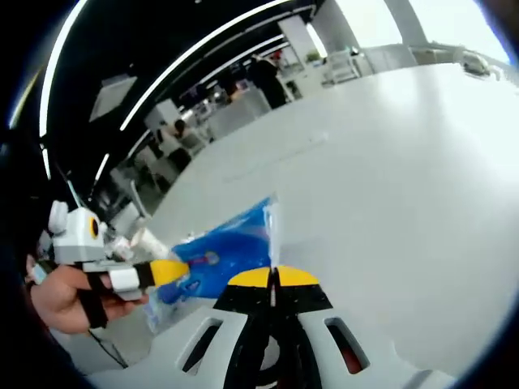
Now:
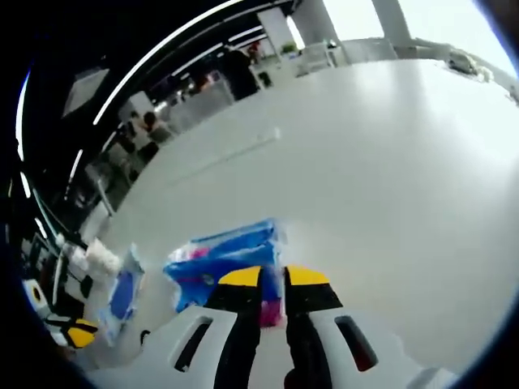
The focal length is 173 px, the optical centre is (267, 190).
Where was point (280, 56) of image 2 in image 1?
[304, 64]
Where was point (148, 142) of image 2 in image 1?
[176, 149]
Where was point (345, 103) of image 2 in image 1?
[375, 111]
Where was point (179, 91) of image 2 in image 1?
[205, 100]
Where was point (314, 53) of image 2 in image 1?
[338, 60]
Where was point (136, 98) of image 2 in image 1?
[163, 106]
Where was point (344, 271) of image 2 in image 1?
[390, 232]
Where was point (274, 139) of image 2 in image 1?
[320, 142]
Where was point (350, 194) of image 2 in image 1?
[388, 180]
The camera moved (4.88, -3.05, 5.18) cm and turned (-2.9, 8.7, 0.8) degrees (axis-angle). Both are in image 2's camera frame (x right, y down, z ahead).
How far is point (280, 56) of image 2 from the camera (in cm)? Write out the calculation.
Match in image 1: (304, 64)
Lens distortion: too large to triangulate
Depth by eye ≈ 260.2 cm
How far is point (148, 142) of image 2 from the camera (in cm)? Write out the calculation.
Match in image 1: (176, 149)
Lens distortion: too large to triangulate
Depth by eye ≈ 250.3 cm
